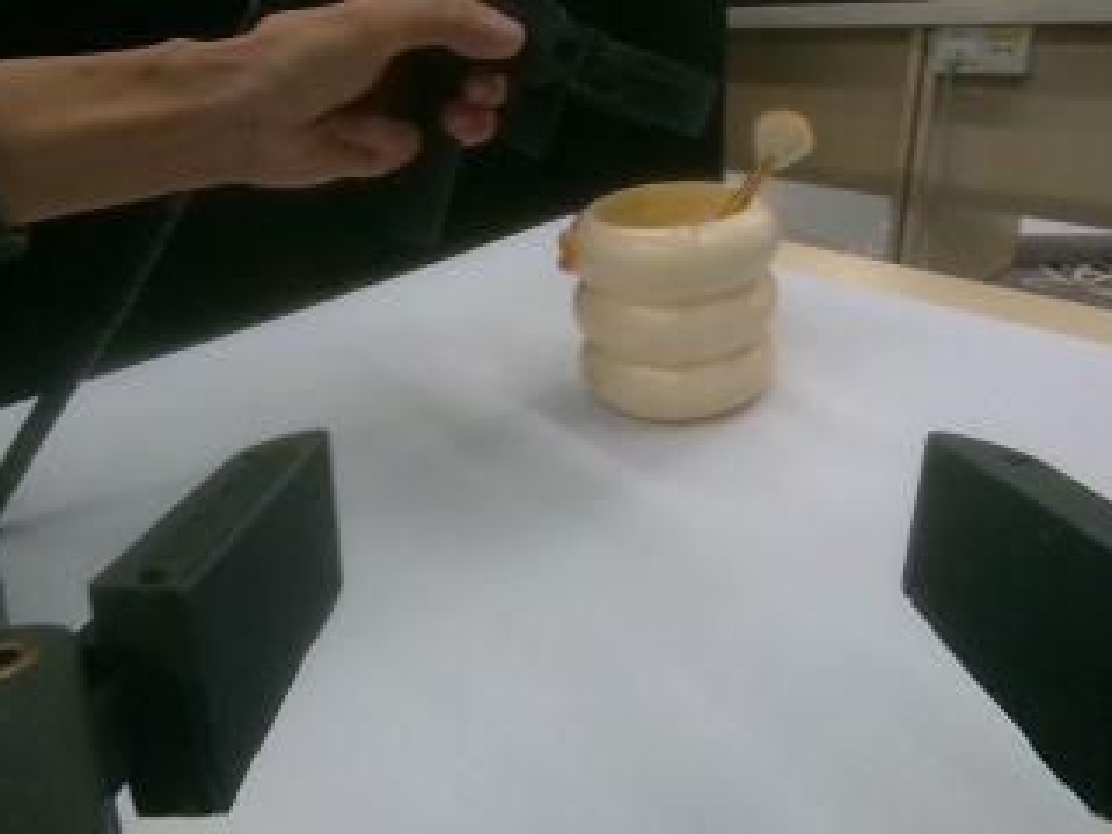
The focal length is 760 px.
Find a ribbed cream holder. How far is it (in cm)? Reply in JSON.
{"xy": [679, 286], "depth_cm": 34.0}
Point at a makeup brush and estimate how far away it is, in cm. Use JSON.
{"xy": [780, 130], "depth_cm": 37.3}
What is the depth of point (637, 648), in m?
0.265
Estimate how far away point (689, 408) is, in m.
0.372
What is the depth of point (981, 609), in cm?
9.1
